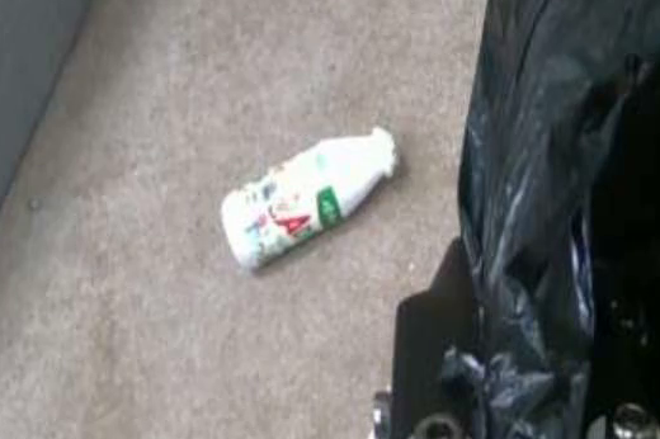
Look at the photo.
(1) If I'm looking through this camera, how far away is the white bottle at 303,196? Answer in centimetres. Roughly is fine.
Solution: Around 49 centimetres.
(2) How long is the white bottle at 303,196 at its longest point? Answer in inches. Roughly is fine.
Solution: 6 inches.
